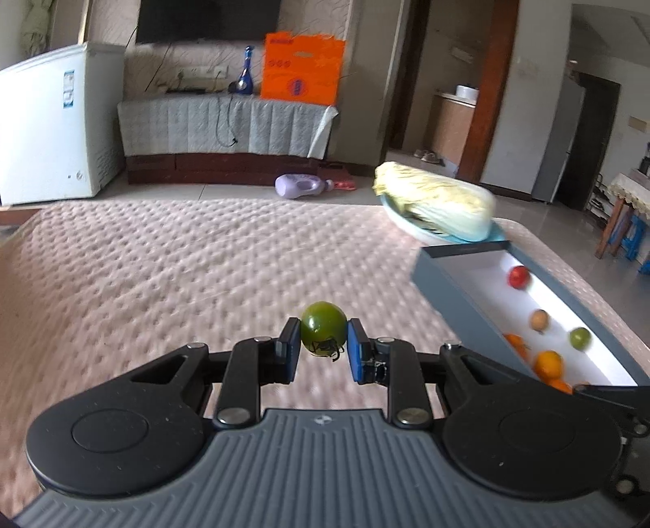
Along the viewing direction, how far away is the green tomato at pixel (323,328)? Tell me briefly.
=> The camera is 15 cm from the green tomato at pixel (323,328).
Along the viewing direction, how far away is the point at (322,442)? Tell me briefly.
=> The camera is 5 cm from the point at (322,442).
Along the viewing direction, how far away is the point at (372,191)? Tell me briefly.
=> The camera is 197 cm from the point at (372,191).
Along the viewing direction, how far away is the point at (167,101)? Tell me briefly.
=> The camera is 132 cm from the point at (167,101).
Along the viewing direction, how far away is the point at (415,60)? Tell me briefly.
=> The camera is 282 cm from the point at (415,60).
